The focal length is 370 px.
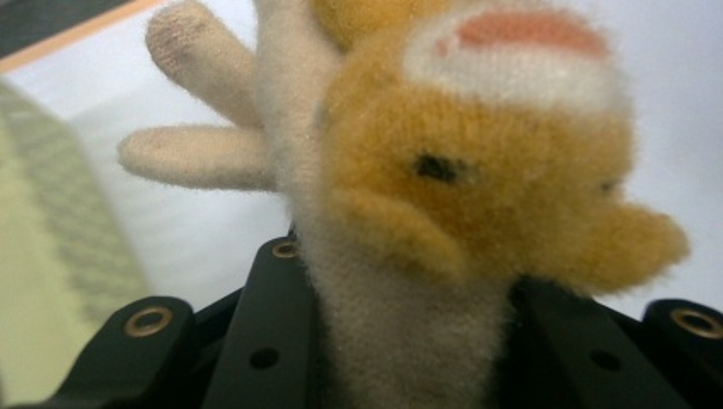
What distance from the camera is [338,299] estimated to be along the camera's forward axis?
2.60 inches

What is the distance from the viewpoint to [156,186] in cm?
23.7

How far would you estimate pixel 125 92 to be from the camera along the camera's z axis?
260 mm

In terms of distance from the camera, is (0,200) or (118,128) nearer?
(0,200)

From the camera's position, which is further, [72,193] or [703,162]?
[703,162]

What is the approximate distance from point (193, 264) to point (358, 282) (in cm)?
18.8

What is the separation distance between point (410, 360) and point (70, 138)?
0.908ft

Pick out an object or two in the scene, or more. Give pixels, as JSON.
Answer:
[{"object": "plush toy", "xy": [478, 162]}]

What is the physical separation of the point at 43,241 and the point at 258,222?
103 millimetres

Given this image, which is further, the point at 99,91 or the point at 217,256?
the point at 99,91

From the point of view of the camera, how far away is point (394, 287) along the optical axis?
2.52 inches

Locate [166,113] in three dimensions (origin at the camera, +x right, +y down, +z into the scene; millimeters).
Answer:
(-135, -63, 254)

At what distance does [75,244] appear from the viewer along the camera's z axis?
0.17 metres

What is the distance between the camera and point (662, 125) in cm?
25.1

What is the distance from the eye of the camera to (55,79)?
0.26m

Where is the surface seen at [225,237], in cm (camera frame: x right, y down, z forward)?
(-8.3, 2.0, 22.7)

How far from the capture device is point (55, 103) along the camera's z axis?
0.843 ft
